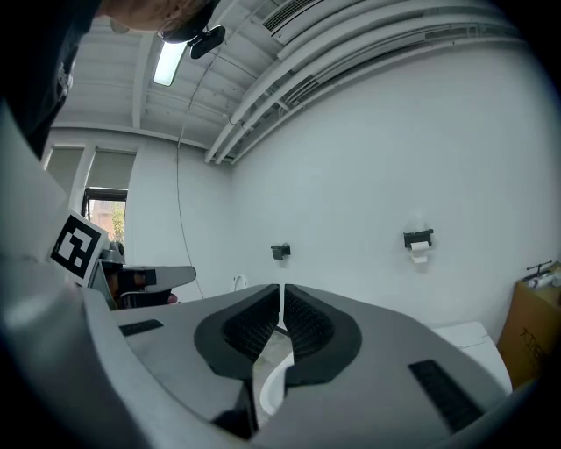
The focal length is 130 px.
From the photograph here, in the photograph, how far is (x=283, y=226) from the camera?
4.470ft

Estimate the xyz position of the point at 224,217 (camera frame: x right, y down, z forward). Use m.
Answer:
(-0.920, -0.040, 2.063)

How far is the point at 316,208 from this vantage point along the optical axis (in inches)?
43.52

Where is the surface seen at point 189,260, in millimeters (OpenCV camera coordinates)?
(-1252, 543, 1566)

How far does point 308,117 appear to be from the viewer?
3.815 ft

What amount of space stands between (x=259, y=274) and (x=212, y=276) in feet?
2.47

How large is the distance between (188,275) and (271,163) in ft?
5.16

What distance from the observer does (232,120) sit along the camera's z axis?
1.26m

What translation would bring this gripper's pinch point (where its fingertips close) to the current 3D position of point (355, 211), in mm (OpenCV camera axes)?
(543, -115, 777)

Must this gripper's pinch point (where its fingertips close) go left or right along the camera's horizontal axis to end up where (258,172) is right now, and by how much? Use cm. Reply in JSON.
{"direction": "left", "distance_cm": 30.3}

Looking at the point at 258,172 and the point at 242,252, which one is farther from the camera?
the point at 242,252

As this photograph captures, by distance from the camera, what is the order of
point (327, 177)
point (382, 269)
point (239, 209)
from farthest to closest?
1. point (239, 209)
2. point (327, 177)
3. point (382, 269)

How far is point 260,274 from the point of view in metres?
1.61

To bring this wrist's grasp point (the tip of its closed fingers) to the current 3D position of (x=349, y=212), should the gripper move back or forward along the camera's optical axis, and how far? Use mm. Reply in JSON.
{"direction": "forward", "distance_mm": 807}

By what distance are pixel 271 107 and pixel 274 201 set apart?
1.33m

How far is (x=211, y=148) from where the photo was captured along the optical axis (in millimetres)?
1670

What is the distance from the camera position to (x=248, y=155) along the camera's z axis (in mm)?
1903

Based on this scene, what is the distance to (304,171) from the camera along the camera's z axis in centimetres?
119.6

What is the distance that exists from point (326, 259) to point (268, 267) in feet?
2.45

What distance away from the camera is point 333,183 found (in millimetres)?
1001

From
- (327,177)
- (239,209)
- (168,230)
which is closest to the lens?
(327,177)

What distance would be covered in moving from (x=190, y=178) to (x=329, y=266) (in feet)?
7.16

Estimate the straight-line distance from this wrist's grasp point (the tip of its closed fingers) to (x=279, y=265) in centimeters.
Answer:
135.9

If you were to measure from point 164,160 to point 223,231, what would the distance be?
1445mm

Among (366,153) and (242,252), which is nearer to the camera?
(366,153)

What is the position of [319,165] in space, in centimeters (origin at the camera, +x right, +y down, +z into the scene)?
(33.5, -48.3, 108.8)

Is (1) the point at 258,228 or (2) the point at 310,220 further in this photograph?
(1) the point at 258,228
